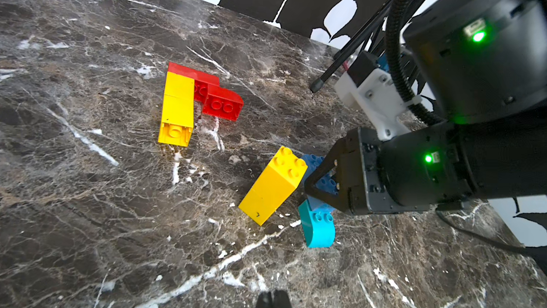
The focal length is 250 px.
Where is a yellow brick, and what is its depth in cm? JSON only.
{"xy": [276, 184], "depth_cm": 22.3}
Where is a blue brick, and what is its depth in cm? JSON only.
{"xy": [317, 221], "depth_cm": 27.8}
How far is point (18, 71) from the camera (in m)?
0.242
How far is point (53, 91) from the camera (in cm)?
24.7
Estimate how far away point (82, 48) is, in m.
0.295
